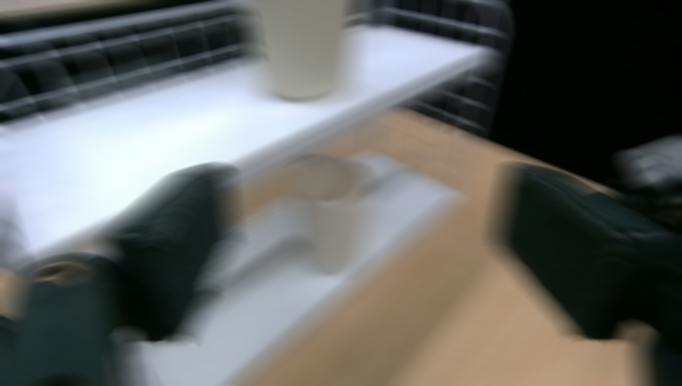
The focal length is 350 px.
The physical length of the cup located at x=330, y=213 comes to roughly 11.8 cm.
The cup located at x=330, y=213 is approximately 6.2 cm in width.
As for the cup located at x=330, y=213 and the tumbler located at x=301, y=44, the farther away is the cup.
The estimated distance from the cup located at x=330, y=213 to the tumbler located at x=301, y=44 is 13.6 cm.
